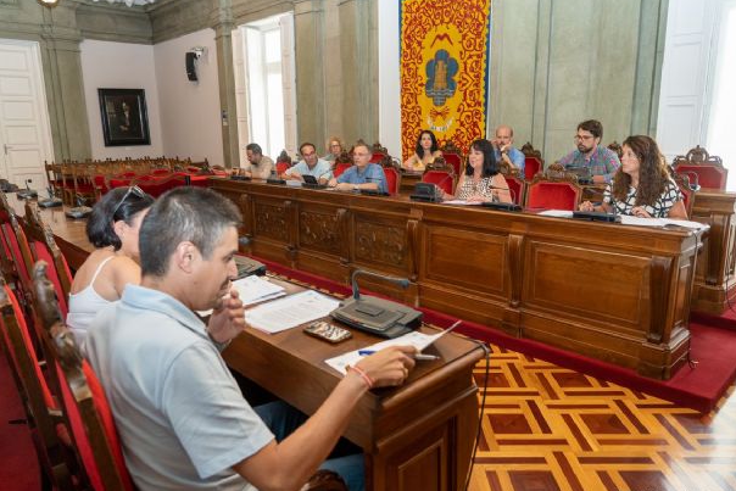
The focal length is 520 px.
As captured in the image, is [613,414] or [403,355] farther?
[613,414]

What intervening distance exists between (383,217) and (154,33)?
10.8m

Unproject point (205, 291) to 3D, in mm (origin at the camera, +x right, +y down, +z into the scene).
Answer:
(-345, 98, 1105)

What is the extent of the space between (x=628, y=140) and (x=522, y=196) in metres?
1.08

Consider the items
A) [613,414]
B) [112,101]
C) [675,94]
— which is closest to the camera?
[613,414]

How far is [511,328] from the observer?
3.39 m

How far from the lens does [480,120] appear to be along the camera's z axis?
21.0 ft

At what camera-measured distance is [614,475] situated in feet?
7.21

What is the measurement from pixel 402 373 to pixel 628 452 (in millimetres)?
1750

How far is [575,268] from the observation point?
307cm

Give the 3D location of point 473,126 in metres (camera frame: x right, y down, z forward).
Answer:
(1.31, -1.49, 6.50)

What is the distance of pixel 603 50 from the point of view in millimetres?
5274

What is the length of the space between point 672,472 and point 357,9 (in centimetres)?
692

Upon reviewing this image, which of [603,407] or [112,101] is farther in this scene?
[112,101]

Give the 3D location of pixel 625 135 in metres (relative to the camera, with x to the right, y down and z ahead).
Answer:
(2.60, -1.10, 5.25)

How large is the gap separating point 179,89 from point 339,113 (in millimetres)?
5468

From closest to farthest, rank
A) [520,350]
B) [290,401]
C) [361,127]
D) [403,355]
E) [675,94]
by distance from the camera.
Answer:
[403,355] < [290,401] < [520,350] < [675,94] < [361,127]

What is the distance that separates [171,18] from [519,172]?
1000 cm

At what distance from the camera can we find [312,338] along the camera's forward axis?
4.89ft

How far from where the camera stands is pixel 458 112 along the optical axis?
6.64m

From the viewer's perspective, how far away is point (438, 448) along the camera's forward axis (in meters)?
1.40

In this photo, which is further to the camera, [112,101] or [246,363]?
[112,101]

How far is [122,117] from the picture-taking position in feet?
40.0
